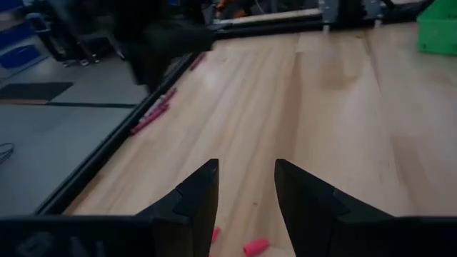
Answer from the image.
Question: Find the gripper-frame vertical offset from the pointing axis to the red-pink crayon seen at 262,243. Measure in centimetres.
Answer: down 11.5 centimetres

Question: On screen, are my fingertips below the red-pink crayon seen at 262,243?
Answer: no

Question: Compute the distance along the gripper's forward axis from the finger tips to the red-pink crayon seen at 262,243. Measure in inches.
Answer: 2.7 inches

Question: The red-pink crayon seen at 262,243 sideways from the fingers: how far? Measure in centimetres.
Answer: right 2.0 centimetres

